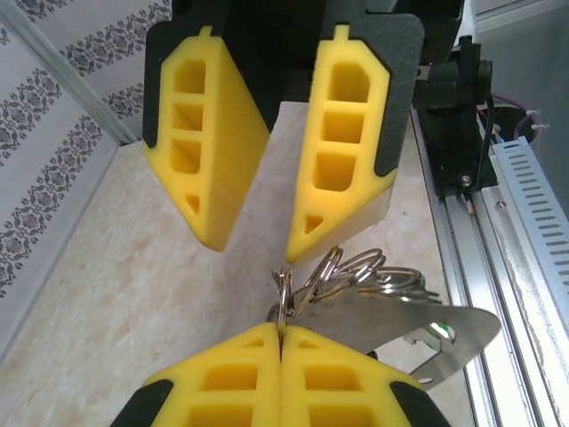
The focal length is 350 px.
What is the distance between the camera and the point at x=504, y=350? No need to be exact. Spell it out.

thirty-two centimetres

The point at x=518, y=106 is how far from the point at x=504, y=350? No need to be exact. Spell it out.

thirty-four centimetres

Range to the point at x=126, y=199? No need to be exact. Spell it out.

seventy-five centimetres

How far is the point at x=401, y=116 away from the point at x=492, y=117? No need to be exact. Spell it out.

forty centimetres

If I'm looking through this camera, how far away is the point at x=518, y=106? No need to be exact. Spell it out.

forty-eight centimetres

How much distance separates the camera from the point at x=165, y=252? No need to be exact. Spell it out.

fifty-nine centimetres

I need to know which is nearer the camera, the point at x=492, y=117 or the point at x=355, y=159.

the point at x=355, y=159

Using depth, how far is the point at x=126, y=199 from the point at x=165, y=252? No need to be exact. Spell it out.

twenty-three centimetres

